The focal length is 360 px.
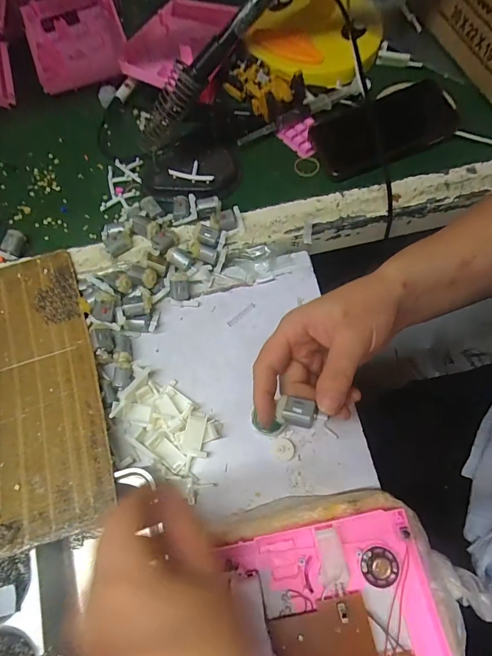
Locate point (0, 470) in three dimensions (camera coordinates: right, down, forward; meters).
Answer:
(-0.213, 0.126, 0.295)

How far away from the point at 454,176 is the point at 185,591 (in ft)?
1.604

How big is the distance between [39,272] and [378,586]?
1.429ft

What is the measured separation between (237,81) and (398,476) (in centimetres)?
53.4

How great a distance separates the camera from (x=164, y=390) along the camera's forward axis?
35.5cm

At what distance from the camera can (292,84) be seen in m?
0.485

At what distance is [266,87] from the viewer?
1.547 ft

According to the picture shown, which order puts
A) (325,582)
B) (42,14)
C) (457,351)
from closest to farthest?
(325,582) < (42,14) < (457,351)

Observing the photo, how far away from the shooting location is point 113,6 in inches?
22.07

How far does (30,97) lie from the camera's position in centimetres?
51.1

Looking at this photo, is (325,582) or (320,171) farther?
(320,171)

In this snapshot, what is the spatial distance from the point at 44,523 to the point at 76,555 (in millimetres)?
50

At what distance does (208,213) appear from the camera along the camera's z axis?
43.5 centimetres

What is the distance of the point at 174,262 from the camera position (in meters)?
0.392

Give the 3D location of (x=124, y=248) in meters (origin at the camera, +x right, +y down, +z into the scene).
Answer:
(-0.133, -0.083, 0.405)

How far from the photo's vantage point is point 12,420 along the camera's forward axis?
0.319 metres

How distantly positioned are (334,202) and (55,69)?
0.437 m

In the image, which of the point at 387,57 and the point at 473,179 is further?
the point at 387,57

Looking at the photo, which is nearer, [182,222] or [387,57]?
[182,222]

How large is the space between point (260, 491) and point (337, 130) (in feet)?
1.401

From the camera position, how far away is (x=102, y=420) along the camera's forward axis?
315 millimetres

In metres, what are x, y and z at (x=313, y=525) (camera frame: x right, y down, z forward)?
(0.053, 0.156, 0.261)

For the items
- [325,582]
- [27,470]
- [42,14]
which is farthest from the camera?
[42,14]
